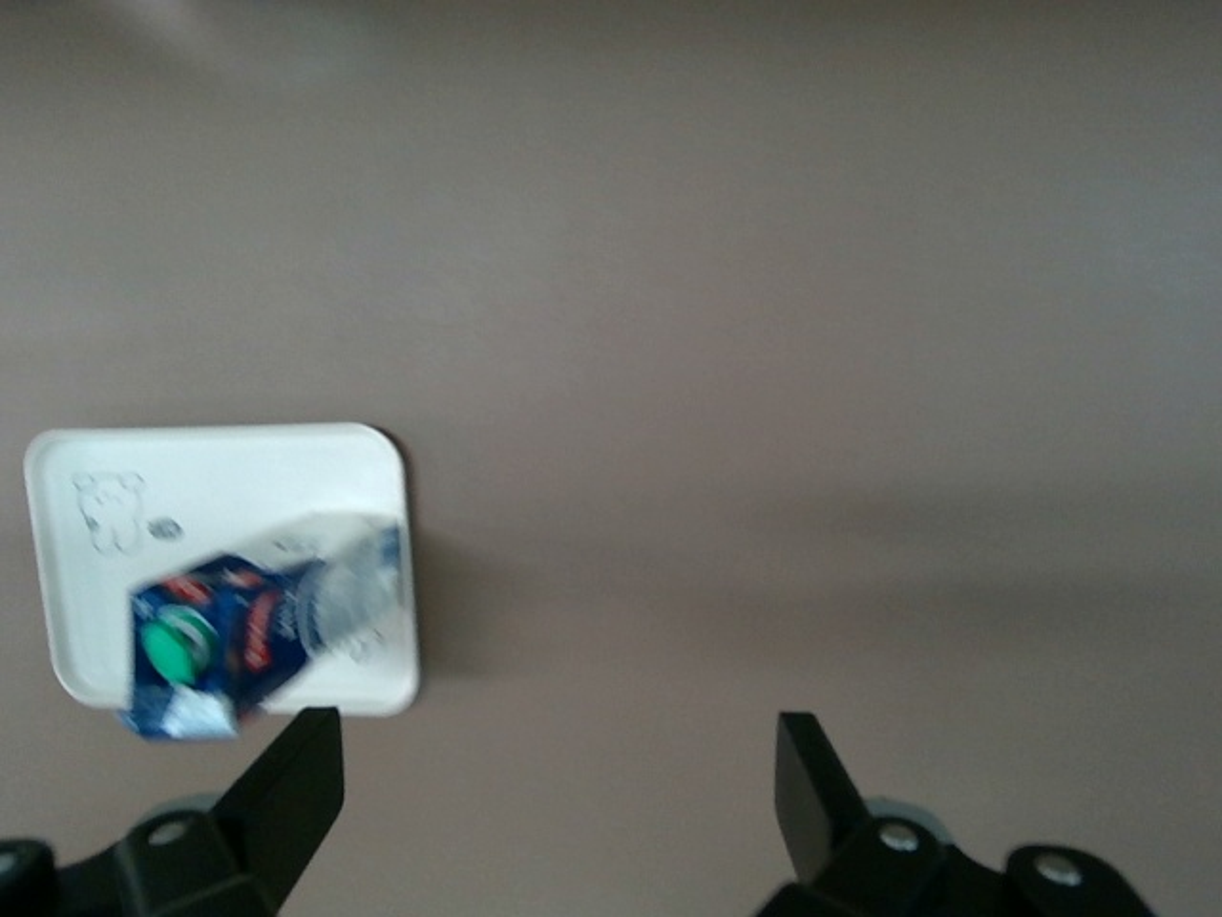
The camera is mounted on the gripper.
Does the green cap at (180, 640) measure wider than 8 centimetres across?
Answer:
no
